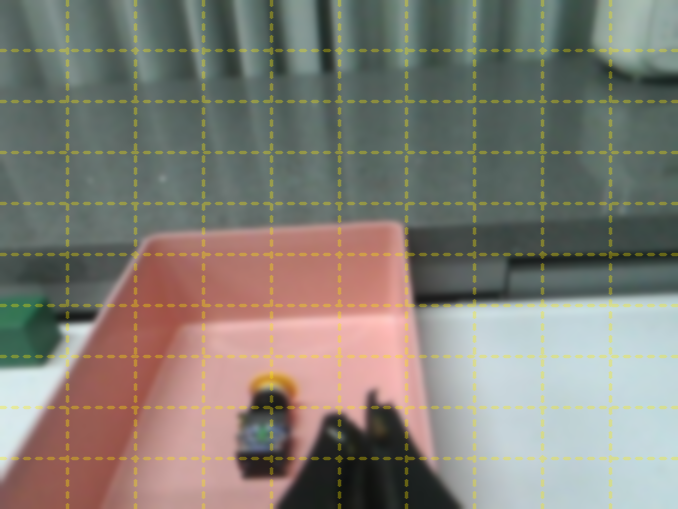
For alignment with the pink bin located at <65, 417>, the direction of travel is left.
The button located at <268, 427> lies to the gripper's left.
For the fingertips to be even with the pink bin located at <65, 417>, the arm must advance 25.3 cm.
